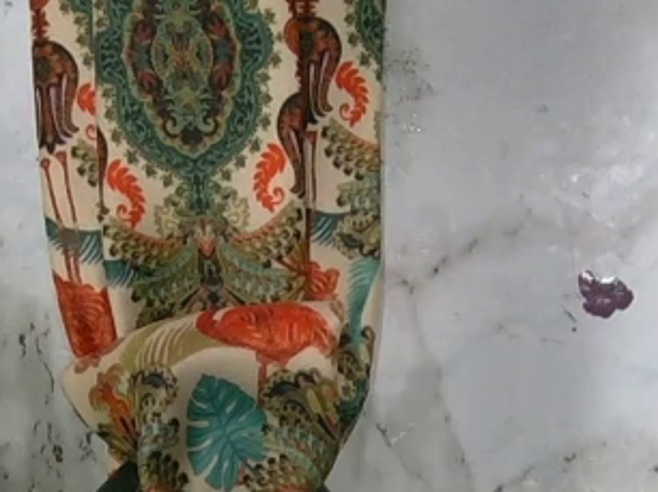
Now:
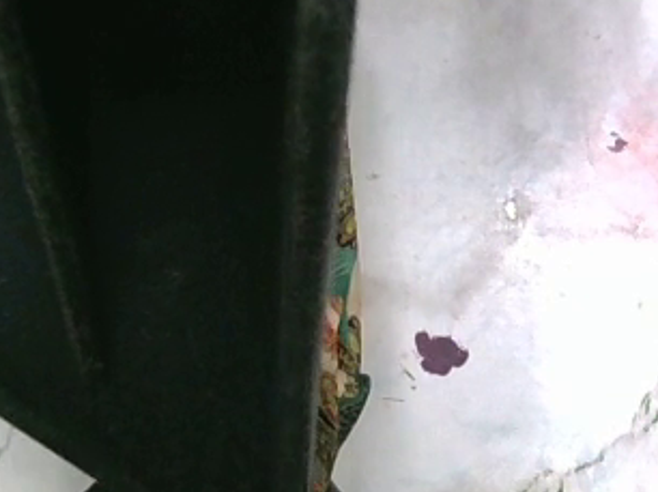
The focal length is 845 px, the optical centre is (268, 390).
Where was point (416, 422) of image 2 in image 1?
[574, 364]
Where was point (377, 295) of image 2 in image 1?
[538, 234]
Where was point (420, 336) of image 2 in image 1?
[583, 277]
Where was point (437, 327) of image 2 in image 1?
[602, 268]
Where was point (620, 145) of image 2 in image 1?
out of view
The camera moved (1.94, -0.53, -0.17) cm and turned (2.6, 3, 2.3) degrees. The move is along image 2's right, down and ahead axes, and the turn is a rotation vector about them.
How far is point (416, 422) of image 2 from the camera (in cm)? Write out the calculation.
Same point in image 1: (574, 364)
Lens distortion: small
With the camera's turn undone = (574, 364) rotated by (-2.6, -3, -2.3) degrees = (524, 391)
Shift in x = 524 - 416 = 108 px
Pixels from centre = 524 - 268 = 256 px
Depth = (focal length * move right - pixels from centre * move ahead) / shift = (845 * 1.94 - 256 * (-0.17)) / 108 = (1639.3 - (-43.52)) / 108 = 1682.82 / 108 = 15.6 cm
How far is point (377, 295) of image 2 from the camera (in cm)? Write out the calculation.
Same point in image 1: (538, 234)
Lens distortion: small
With the camera's turn undone = (538, 234) rotated by (-2.6, -3, -2.3) degrees = (483, 266)
Shift in x = 483 - 377 = 106 px
Pixels from centre = 483 - 268 = 215 px
Depth = (focal length * move right - pixels from centre * move ahead) / shift = (845 * 1.94 - 215 * (-0.17)) / 106 = (1639.3 - (-36.55)) / 106 = 1675.85 / 106 = 15.8 cm
